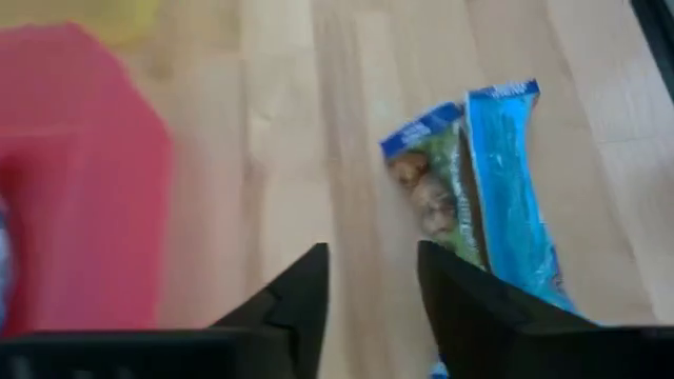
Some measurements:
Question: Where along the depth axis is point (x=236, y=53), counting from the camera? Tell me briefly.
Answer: The depth at point (x=236, y=53) is 8.1 inches.

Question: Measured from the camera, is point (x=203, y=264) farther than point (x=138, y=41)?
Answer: no

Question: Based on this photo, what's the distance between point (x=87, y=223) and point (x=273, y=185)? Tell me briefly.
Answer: The Euclidean distance from point (x=87, y=223) to point (x=273, y=185) measures 3.2 inches.

